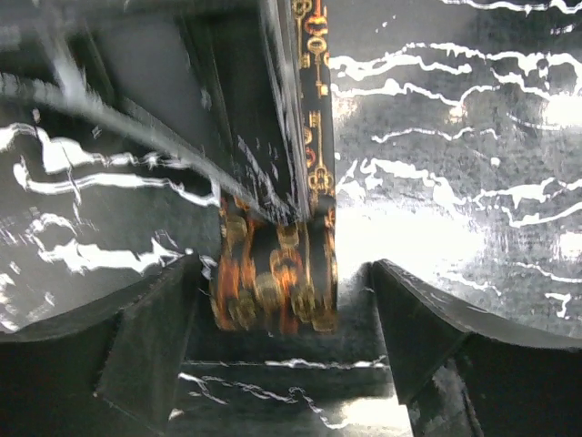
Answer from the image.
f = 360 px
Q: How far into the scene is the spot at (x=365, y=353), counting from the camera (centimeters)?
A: Roughly 15.2 centimeters from the viewpoint.
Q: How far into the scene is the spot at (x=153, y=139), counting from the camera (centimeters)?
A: Roughly 11.1 centimeters from the viewpoint.
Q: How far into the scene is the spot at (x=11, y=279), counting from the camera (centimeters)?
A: Roughly 15.3 centimeters from the viewpoint.
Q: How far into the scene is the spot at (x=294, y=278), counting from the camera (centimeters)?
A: Roughly 11.6 centimeters from the viewpoint.
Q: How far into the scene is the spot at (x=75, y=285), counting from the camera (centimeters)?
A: Roughly 15.3 centimeters from the viewpoint.
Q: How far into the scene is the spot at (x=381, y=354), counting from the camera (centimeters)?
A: Roughly 15.2 centimeters from the viewpoint.
